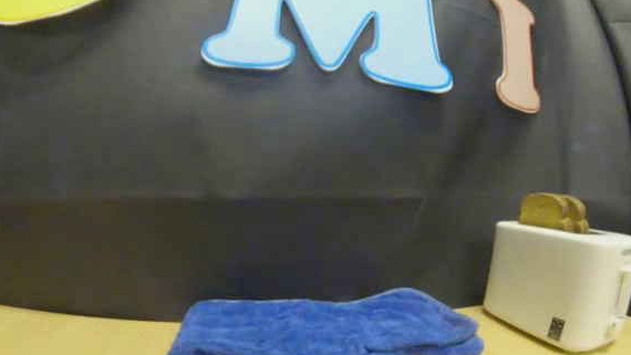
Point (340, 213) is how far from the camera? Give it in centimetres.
50 centimetres
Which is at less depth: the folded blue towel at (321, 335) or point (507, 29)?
the folded blue towel at (321, 335)
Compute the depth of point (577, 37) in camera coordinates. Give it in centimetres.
62 centimetres
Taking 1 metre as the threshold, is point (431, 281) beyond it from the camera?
no
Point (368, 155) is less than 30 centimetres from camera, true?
no
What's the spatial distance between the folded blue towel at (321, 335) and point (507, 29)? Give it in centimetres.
71 centimetres
